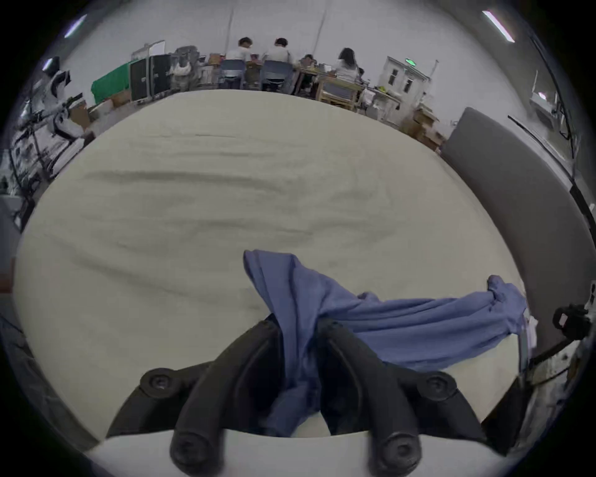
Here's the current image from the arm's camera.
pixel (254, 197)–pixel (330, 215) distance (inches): 4.4
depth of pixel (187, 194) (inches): 8.7
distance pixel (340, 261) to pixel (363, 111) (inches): 154.5
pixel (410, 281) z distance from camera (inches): 8.5
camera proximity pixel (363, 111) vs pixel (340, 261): pixel (340, 261)
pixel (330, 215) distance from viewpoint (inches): 10.0
